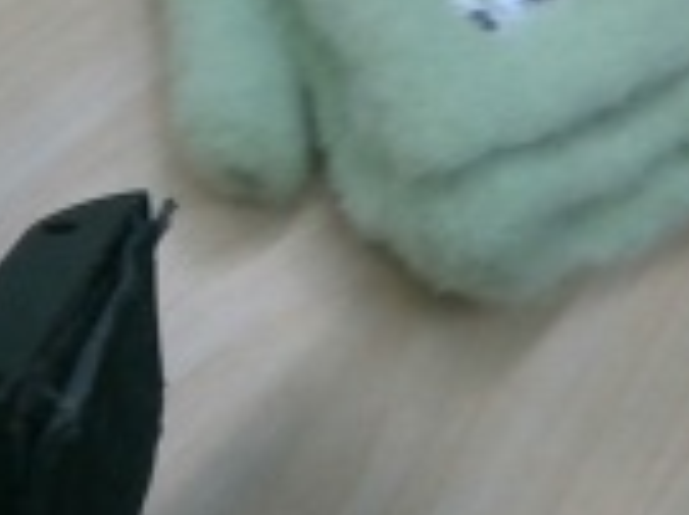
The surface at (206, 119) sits 0.150 metres from the camera.
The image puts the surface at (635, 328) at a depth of 0.161 metres.
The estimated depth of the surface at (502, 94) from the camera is 0.141 metres.
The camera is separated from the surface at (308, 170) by 0.162 metres.
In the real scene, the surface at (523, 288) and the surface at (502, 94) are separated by 0.026 metres, point to point.
